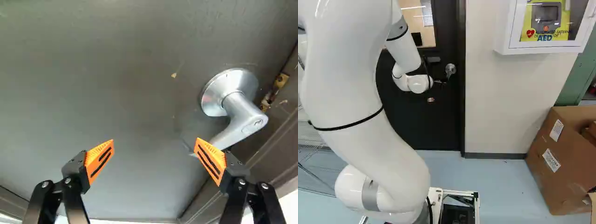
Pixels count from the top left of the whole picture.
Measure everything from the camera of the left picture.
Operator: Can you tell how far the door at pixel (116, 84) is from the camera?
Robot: approximately 16.4 cm
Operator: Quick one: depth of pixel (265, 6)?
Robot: approximately 10.6 cm
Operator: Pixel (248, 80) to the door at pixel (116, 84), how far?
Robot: approximately 18.8 cm
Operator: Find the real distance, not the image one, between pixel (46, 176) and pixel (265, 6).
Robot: approximately 61.1 cm
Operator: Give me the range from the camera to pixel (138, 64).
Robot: approximately 14.6 cm
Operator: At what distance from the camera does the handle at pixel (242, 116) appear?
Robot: approximately 13.4 cm
